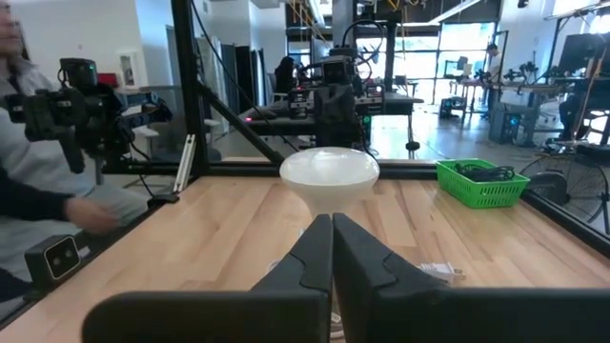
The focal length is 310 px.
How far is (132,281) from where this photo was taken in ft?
1.29

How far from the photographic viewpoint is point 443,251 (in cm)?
45.0

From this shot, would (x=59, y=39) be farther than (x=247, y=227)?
Yes

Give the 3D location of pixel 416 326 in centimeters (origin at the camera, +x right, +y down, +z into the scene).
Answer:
(1.7, 2.3, 4.6)

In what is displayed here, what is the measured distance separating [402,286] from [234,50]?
581.5 centimetres

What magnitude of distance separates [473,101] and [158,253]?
17.308 feet

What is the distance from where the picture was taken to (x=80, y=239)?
0.43 m

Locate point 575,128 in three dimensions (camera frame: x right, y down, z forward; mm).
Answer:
(3315, -552, 3714)

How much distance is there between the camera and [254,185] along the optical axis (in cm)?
72.9

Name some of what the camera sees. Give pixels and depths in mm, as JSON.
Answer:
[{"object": "lamp", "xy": [329, 176], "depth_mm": 262}]

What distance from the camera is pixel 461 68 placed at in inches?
187.99

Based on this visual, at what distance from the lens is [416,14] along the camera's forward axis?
15.998 ft

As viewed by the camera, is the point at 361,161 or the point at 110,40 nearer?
the point at 361,161

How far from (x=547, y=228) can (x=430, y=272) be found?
0.917 ft

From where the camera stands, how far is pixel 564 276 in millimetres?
390

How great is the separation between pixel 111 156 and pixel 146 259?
0.51m

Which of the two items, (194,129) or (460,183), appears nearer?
(460,183)

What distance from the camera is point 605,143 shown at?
12.077 ft
